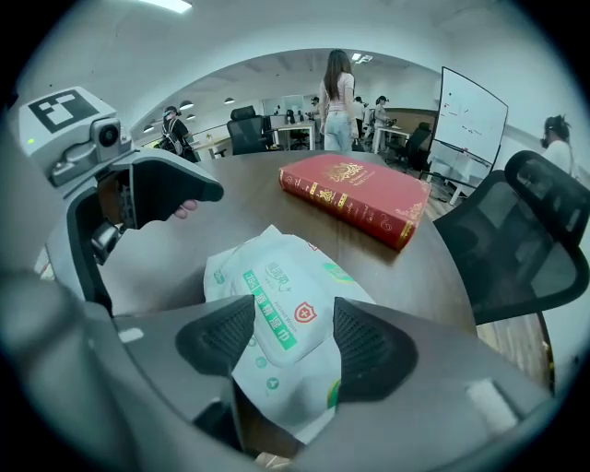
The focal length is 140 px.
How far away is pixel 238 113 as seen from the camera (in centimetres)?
150.8

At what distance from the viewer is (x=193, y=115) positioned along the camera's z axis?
10.301ft

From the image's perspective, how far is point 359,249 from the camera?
182 millimetres

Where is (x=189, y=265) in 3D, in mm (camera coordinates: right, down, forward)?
(-165, 55, 185)

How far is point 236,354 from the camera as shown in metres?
0.065

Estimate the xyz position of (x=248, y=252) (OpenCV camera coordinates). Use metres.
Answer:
(-0.053, 0.025, 0.154)

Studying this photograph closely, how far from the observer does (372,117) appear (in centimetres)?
288.3

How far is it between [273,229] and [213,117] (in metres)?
5.268

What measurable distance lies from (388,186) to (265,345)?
27.3 centimetres

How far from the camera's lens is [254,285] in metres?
0.117

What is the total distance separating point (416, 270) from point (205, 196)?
0.884 ft

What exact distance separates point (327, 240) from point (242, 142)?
2110 millimetres

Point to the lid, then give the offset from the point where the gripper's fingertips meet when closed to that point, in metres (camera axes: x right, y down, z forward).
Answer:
(273, 314), offset (-0.009, 0.011, -0.011)

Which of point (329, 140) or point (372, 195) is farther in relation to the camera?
point (329, 140)

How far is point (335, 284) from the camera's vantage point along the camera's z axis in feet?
0.379

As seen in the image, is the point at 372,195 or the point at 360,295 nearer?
the point at 360,295

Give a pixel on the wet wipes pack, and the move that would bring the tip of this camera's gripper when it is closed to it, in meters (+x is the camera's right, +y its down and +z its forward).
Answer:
[277, 259], offset (-0.011, -0.023, 0.034)

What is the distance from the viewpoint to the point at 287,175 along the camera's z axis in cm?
28.4

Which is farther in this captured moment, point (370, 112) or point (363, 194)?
point (370, 112)
